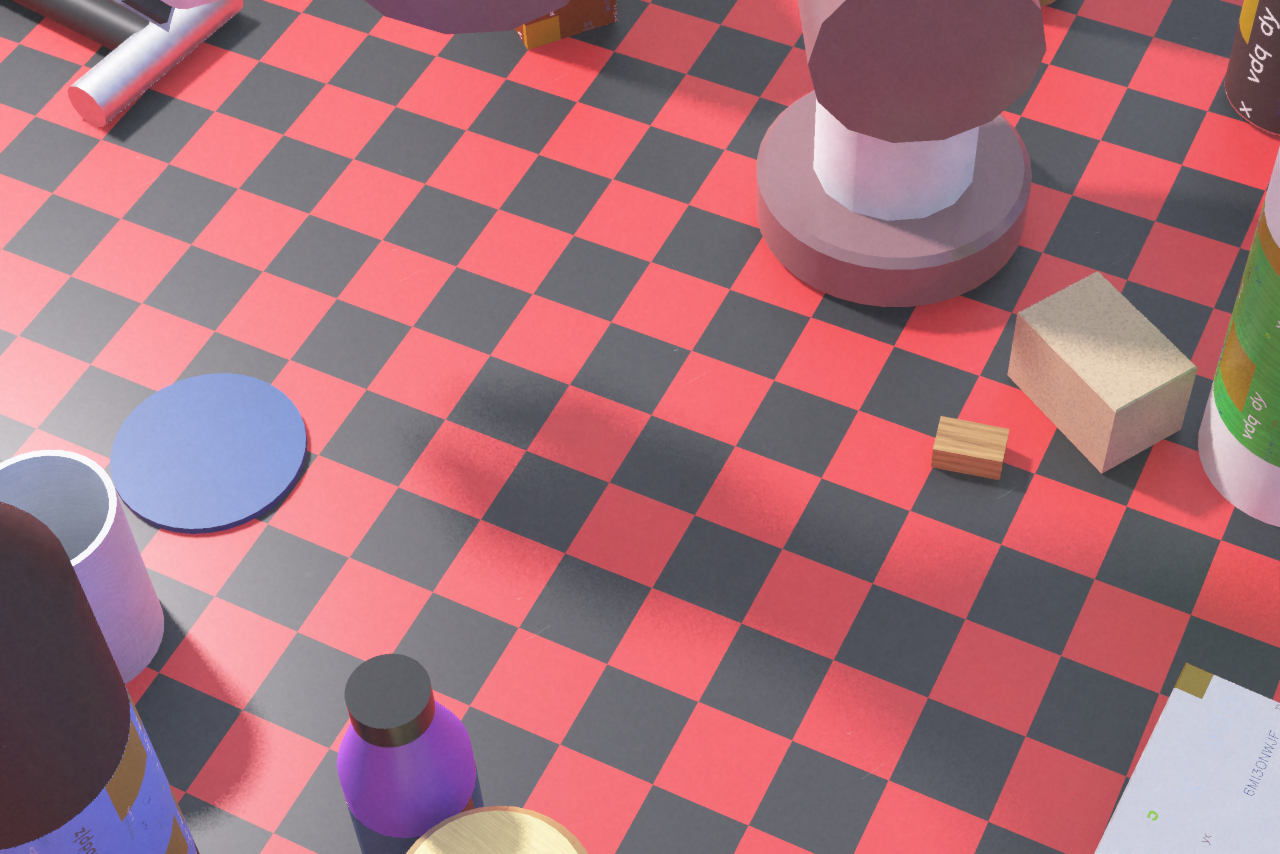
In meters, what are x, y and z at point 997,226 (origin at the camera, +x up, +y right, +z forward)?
(0.096, 0.172, 1.010)

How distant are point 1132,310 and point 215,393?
43.1 cm

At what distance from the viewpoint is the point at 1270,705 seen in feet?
2.746

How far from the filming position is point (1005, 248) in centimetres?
102.4

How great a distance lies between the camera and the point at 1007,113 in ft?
3.631

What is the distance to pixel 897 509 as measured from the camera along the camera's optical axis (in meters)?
0.952

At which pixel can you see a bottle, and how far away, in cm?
(402, 756), 73.3 cm

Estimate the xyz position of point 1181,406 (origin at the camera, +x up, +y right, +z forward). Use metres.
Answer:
(0.009, 0.246, 0.957)

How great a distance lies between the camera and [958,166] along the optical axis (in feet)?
3.280

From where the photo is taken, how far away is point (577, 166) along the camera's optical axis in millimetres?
1094

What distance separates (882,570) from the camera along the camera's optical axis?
0.932 m

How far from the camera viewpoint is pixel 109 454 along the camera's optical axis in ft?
3.241

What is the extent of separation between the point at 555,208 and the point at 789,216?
13.0cm

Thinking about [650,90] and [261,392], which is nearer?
[261,392]

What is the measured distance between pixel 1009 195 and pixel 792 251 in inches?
4.28

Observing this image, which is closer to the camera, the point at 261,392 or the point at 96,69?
the point at 261,392

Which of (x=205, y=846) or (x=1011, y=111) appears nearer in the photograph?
(x=205, y=846)

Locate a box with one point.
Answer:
(1100, 371)

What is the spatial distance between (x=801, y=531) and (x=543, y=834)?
0.254 meters
